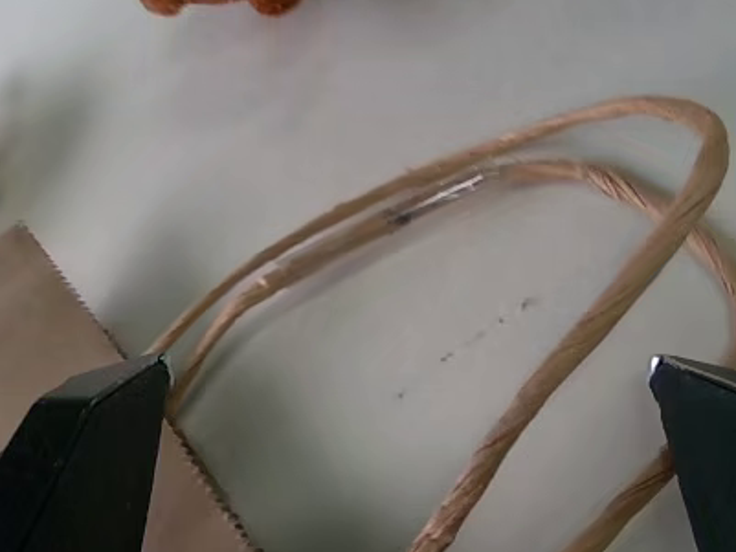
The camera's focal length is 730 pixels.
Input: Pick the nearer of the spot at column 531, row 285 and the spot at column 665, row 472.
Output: spot at column 665, row 472
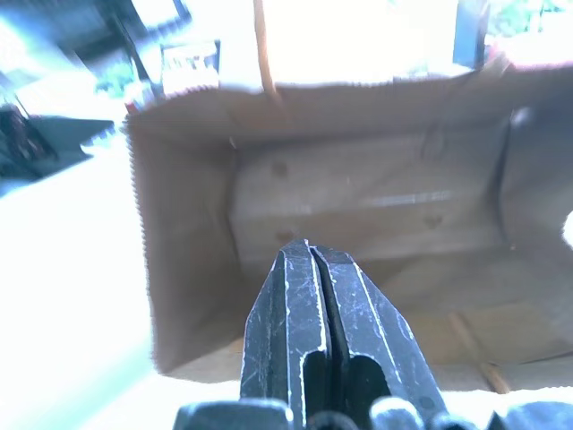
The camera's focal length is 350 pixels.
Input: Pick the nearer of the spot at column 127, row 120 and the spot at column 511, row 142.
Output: spot at column 127, row 120
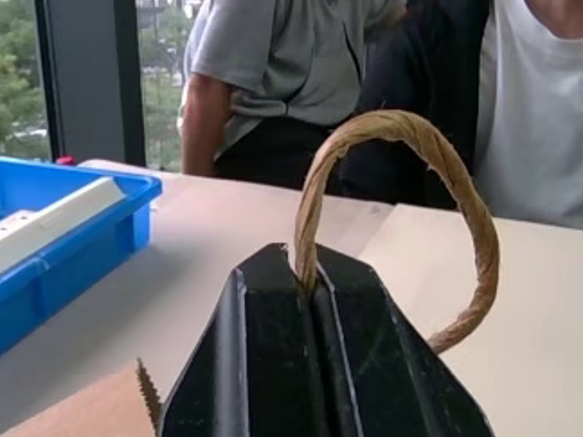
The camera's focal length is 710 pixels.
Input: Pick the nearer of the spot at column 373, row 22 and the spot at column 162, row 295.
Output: spot at column 162, row 295
